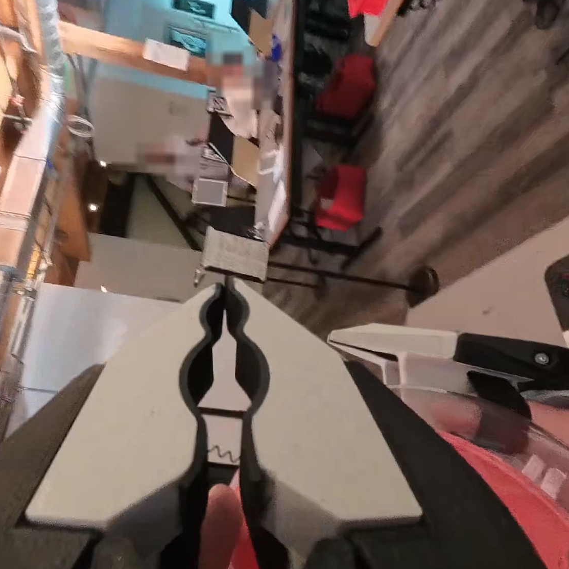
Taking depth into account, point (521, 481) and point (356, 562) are 16.8cm apart.
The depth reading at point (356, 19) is 410.8cm.
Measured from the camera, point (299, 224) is 380.3cm away.
